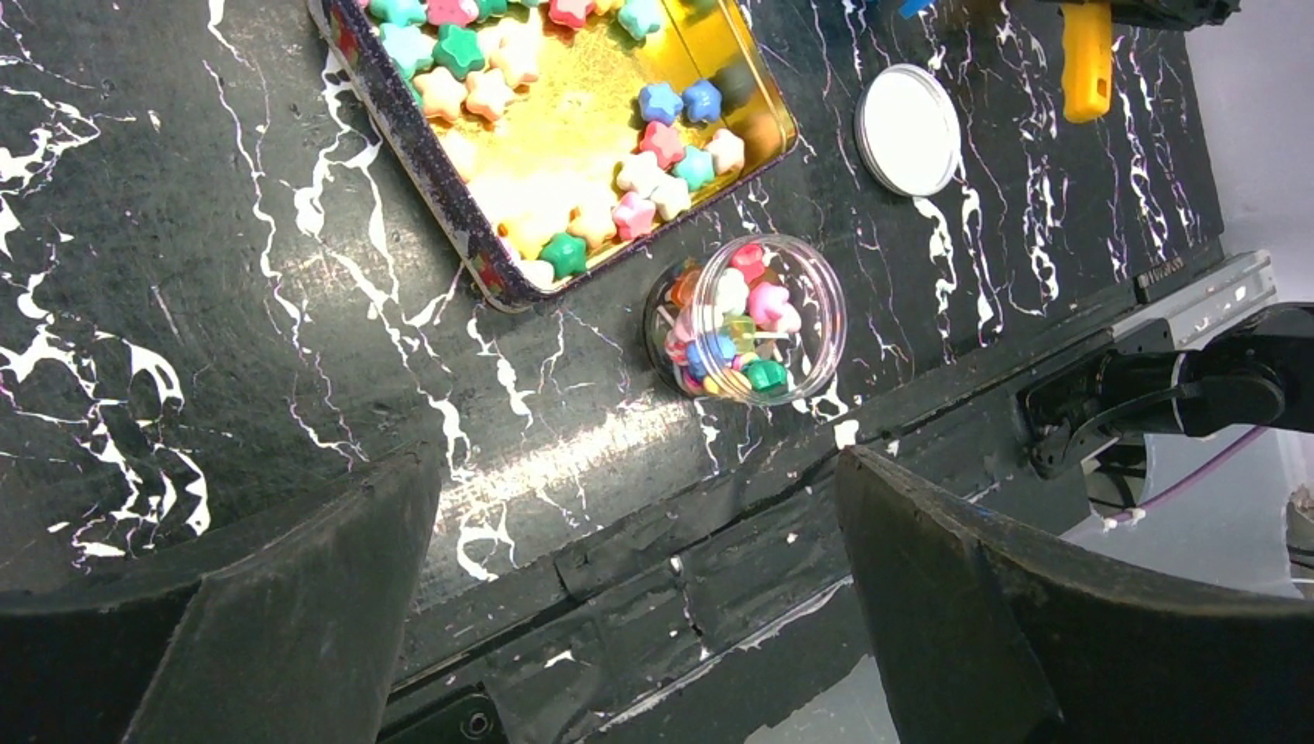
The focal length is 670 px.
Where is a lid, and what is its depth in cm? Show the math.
Position in the image: (910, 138)
Endpoints: (908, 65), (908, 194)
Apparent size = 194 - 65 = 129 px
Actual size ≈ 8.9 cm
Depth = focal length × actual size / apparent size = 670 × 8.9 / 129 = 46.2 cm
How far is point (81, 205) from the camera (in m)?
0.25
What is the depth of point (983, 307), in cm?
47.3
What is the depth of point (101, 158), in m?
0.26
